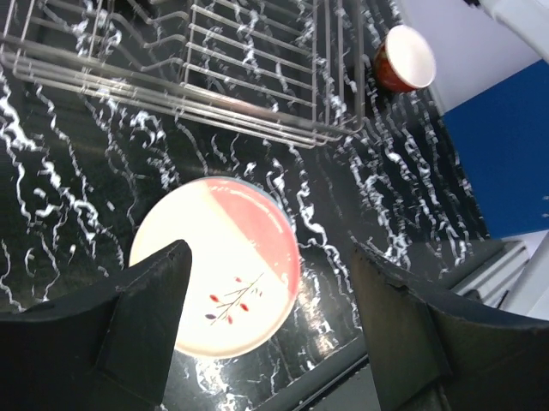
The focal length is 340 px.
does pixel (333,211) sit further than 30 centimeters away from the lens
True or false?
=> true
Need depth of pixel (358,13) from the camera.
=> About 61.8 centimeters from the camera.
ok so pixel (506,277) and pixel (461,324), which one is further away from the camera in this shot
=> Pixel (506,277), I'd say.
